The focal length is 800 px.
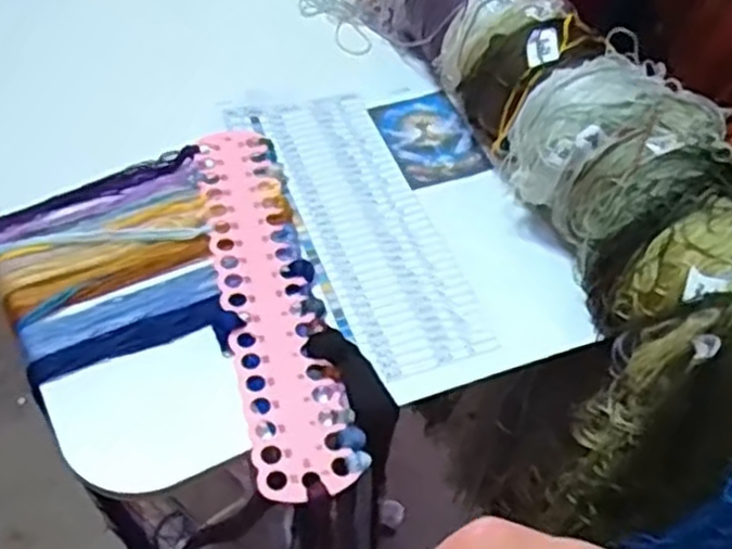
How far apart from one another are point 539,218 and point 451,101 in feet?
0.435

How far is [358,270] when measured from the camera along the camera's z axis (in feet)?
1.788

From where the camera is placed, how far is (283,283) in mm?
522

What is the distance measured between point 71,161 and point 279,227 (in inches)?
20.13

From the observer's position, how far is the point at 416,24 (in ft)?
2.107

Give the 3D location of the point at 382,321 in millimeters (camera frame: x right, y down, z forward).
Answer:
(10, 30, 520)

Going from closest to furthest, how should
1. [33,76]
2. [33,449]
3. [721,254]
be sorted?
[721,254] → [33,76] → [33,449]

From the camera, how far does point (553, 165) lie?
522 millimetres

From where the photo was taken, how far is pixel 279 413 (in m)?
0.466

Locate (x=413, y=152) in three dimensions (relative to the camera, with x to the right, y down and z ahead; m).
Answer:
(0.036, -0.093, 0.615)

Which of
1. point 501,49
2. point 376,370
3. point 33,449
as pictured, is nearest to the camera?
point 376,370

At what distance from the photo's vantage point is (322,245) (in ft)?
1.820

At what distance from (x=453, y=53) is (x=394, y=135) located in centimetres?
7.5

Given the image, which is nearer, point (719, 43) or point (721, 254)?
point (721, 254)

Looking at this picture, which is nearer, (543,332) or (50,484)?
(543,332)

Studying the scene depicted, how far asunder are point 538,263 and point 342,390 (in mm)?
173

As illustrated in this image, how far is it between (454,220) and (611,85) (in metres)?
0.138

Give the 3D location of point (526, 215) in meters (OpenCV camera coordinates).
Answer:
(0.116, -0.043, 0.584)

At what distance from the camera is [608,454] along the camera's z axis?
555mm

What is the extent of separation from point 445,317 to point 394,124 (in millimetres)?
183

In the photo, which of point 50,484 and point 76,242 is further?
point 50,484

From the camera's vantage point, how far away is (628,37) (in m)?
0.542

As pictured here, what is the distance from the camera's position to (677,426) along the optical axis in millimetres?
477
